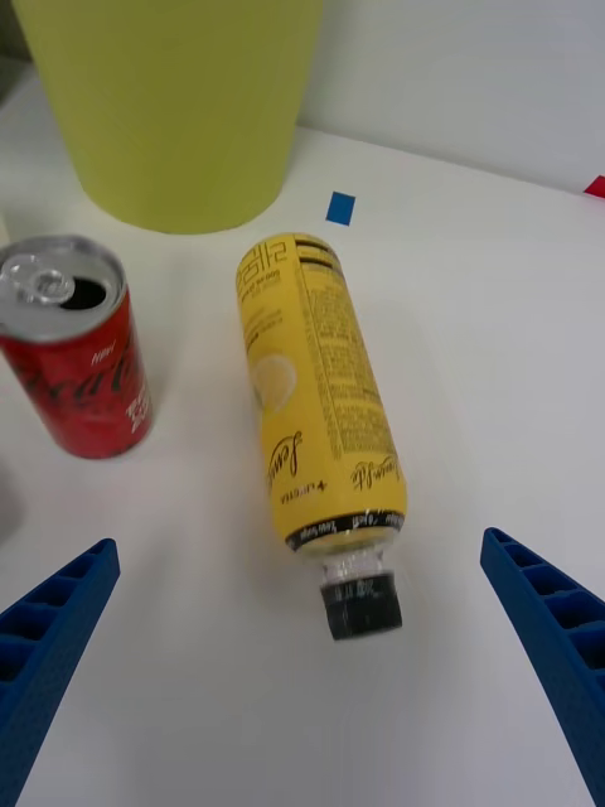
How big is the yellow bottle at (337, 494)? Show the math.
True size ≈ 20.0 cm
Edges: (296, 235), (360, 636)
Apparent size = sqrt((360 - 296)^2 + (636 - 235)^2) = 406 px
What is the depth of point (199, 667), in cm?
21.5
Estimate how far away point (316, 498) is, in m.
0.202
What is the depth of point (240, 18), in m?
0.239
